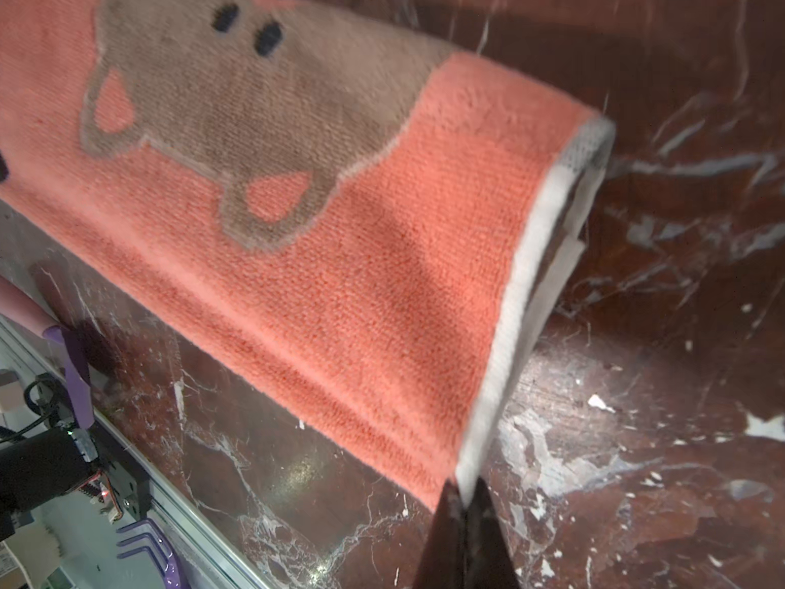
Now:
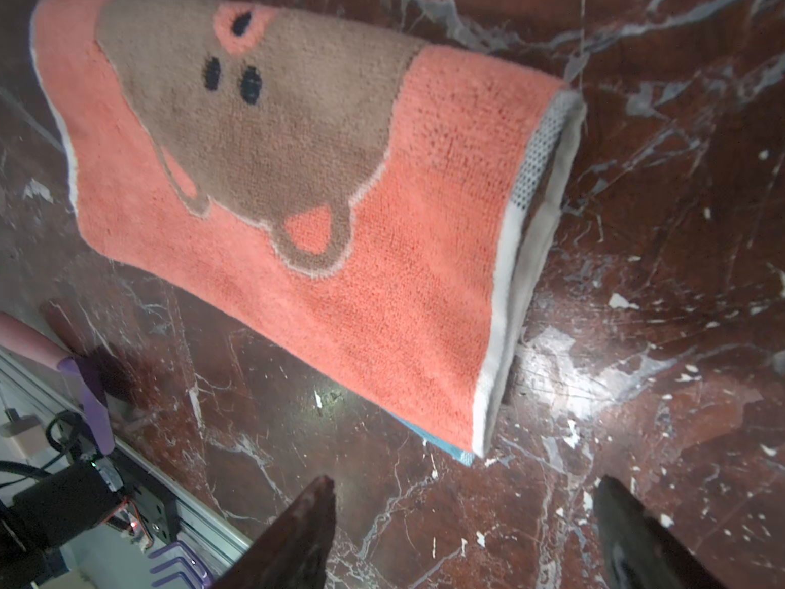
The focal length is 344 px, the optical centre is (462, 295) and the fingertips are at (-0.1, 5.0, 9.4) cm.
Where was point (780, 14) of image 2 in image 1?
[778, 189]
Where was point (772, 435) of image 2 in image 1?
[720, 549]
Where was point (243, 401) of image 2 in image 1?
[227, 405]
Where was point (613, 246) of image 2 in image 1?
[599, 353]
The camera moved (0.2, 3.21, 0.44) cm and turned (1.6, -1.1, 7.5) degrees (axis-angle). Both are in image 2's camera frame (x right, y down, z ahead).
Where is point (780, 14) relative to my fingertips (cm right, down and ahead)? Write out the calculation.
Match in image 1: (778, 189)
Lens distortion: small, but non-square pixels can throw off triangulation
Estimated depth: about 8.8 cm
Right of the camera: about 8.1 cm
Down from the camera: about -6.7 cm
Offset = (right, down, depth) - fingertips = (8.1, -6.7, 8.8) - (-0.1, 5.0, 9.4) = (8.2, -11.7, -0.6) cm
Would closing now pinch that exact spot? no
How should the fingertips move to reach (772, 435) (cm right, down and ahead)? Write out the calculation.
Match in image 1: (720, 549)
Lens distortion: small, but non-square pixels can throw off triangulation
Estimated depth: about 11.5 cm
Right of the camera: about 10.5 cm
Down from the camera: about 4.4 cm
Offset = (right, down, depth) - fingertips = (10.5, 4.4, 11.5) - (-0.1, 5.0, 9.4) = (10.6, -0.6, 2.1) cm
Would closing now pinch that exact spot? no
